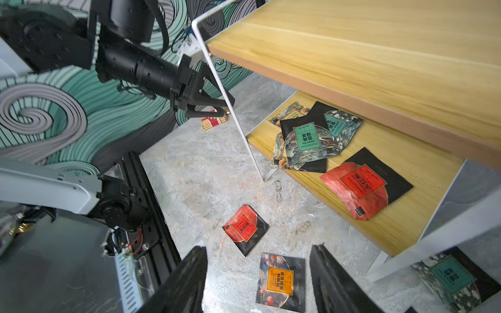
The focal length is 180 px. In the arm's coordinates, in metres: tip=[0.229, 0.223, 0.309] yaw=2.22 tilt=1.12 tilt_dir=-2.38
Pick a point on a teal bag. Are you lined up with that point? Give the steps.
Teal bag: at (452, 277)
Where the gripper would land if lowered straight down: (294, 283)
Error right in the picture ≈ 0.255 m
Error up in the picture ≈ 0.005 m
Picture right, in the arm's axes = (cos(yaw), sin(yaw)) = (cos(2.22), sin(2.22)) = (-0.605, 0.797)
Picture up, in the arm's axes = (-sin(yaw), cos(yaw)) = (-0.797, -0.605)
Move = error right * picture right + error up * picture up = 0.255 * (-0.605, 0.797) + 0.005 * (-0.797, -0.605) = (-0.158, 0.200) m
Target = tip + move = (0.229, 0.223) + (-0.158, 0.200) = (0.071, 0.423) m
Length of the move = sqrt((-0.158)^2 + 0.200^2) = 0.255 m
Lined up (within 0.02 m)? 0.255 >= 0.02, so no
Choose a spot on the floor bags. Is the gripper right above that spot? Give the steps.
Floor bags: at (250, 236)
Where the gripper would land if lowered straight down: (294, 283)
Error right in the picture ≈ -0.086 m
Error up in the picture ≈ 0.083 m
Picture right, in the arm's axes = (cos(yaw), sin(yaw)) = (cos(2.22), sin(2.22)) = (-0.605, 0.797)
Picture up, in the arm's axes = (-sin(yaw), cos(yaw)) = (-0.797, -0.605)
Move = error right * picture right + error up * picture up = -0.086 * (-0.605, 0.797) + 0.083 * (-0.797, -0.605) = (-0.014, -0.119) m
Target = tip + move = (0.229, 0.223) + (-0.014, -0.119) = (0.215, 0.104) m
Length of the move = sqrt((-0.014)^2 + (-0.119)^2) = 0.120 m
Lined up (within 0.02 m)? 0.120 >= 0.02, so no
